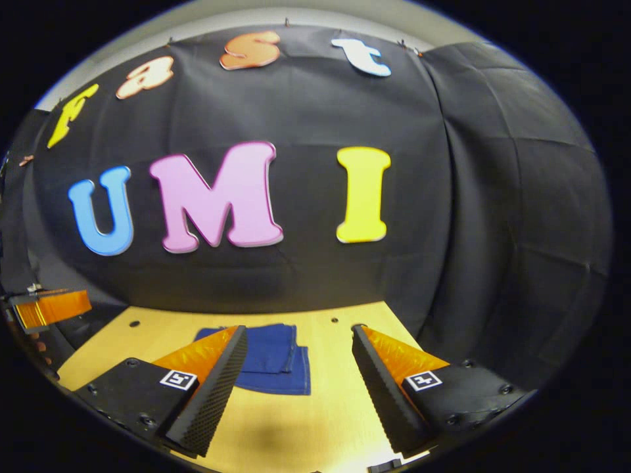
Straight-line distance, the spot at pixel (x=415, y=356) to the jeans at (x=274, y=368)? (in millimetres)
Measured in 3D, the distance from the spot at pixel (x=415, y=356) to the jeans at (x=274, y=368) is 458 mm.
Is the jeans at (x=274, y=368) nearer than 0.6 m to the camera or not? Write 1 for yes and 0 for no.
1
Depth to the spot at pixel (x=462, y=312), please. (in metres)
From where the picture was taken, the spot at pixel (x=462, y=312) is about 0.623 m away.
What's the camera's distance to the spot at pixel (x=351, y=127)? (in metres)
From where the picture was taken, the spot at pixel (x=351, y=127) is about 0.522 m away.
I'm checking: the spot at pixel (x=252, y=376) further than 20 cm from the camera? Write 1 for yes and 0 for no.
1
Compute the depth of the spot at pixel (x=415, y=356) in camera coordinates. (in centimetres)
Measured from the camera, the spot at pixel (x=415, y=356) is 9.1 cm away.
